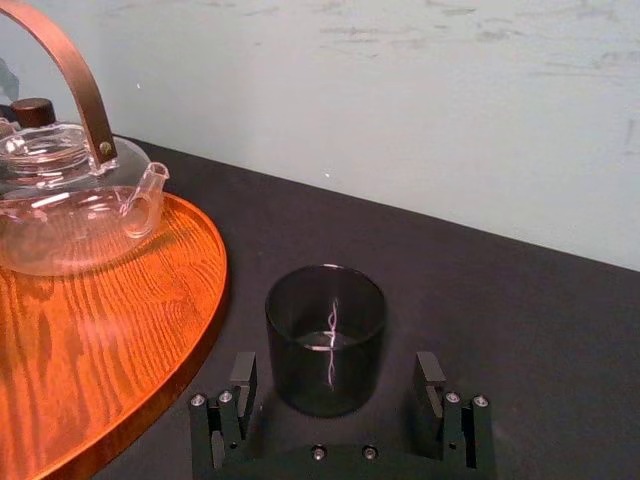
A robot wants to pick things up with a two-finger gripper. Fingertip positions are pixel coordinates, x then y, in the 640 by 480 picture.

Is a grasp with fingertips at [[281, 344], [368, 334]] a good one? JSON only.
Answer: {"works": false, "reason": "too_narrow"}

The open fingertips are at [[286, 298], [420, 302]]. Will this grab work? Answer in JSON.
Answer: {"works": false, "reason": "slips"}

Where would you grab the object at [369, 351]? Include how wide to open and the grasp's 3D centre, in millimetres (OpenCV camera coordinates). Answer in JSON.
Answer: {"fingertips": [[250, 336], [400, 342]], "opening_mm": 87, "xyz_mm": [2, 54, 228]}

